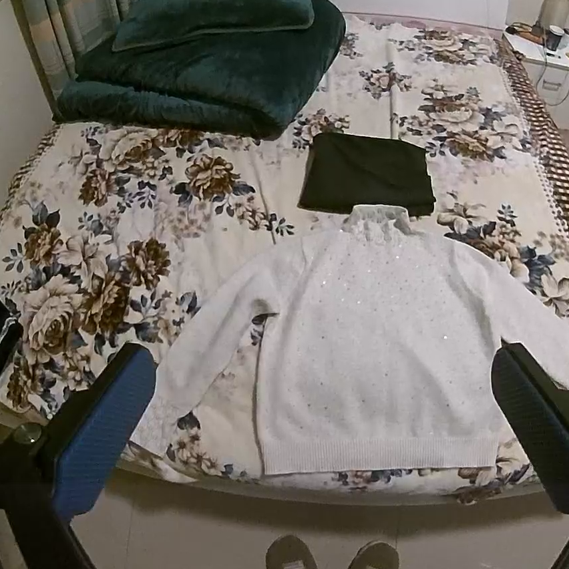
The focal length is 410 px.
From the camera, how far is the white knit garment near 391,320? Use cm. 77.2cm
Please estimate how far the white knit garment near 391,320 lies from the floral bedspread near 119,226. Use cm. 66.4cm
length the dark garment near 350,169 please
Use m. 0.304m
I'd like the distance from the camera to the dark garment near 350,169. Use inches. 39.7in
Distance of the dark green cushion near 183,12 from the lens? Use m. 1.158m
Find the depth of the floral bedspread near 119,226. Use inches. 35.7in
